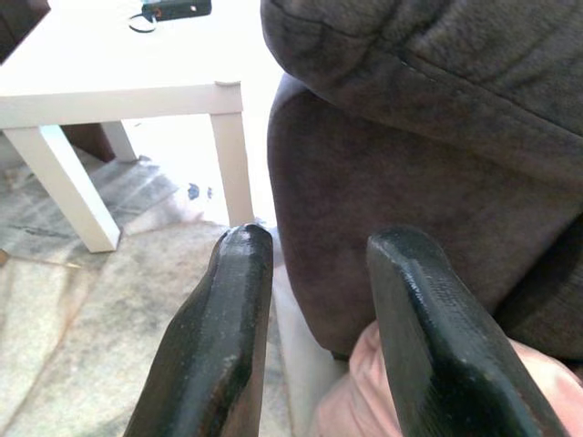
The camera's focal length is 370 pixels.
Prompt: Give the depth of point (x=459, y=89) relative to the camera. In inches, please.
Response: 5.9

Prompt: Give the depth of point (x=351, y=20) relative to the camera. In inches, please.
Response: 5.7

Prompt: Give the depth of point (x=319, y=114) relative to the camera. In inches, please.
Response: 8.5

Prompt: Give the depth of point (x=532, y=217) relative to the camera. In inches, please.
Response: 10.0

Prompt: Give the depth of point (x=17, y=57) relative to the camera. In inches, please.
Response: 20.5

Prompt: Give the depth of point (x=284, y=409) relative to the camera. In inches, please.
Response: 22.2

